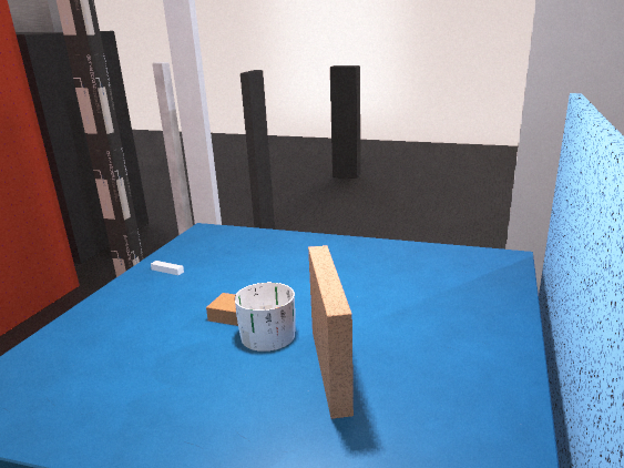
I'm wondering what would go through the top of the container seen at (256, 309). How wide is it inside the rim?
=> 9 cm
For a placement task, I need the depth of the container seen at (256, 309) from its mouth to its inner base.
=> 7 cm
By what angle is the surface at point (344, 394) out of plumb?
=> 0 degrees
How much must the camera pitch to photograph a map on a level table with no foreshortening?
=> 69 degrees
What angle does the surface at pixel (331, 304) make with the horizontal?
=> 1 degree
